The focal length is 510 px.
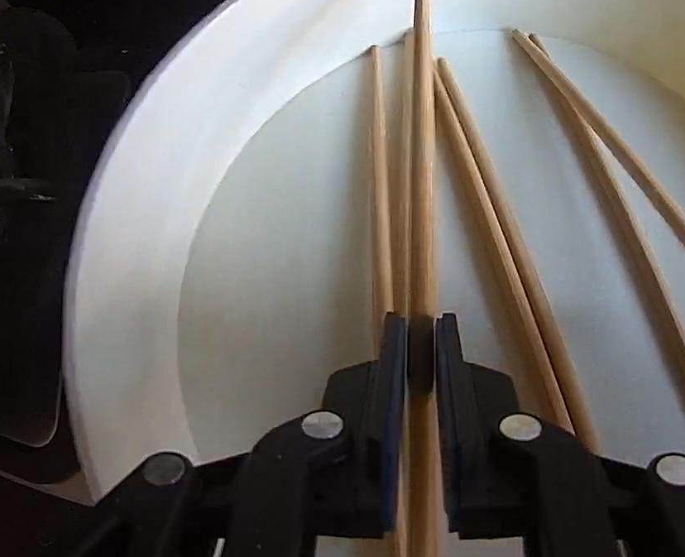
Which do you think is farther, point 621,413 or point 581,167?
point 581,167

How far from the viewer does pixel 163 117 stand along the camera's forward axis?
0.490ft

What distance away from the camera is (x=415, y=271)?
165mm

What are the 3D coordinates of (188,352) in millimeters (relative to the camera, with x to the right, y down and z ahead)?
(-55, 27, 174)

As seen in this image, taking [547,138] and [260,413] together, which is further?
[547,138]

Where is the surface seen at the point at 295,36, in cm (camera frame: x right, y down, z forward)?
(-2.0, -9.0, 17.6)

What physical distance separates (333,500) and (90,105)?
0.194 meters

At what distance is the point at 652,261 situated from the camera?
0.168m

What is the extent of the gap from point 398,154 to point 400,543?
5.48 inches

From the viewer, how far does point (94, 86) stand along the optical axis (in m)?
0.206

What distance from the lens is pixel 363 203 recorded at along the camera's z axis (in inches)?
7.31

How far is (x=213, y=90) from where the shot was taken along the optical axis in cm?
16.4

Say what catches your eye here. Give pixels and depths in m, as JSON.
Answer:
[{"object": "chopstick", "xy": [419, 175], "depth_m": 0.175}]

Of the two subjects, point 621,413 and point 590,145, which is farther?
point 590,145

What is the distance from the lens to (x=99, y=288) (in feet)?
0.433

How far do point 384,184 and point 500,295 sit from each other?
58 mm

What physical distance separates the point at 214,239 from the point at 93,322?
0.220ft

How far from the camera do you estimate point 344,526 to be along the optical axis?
7.4 centimetres
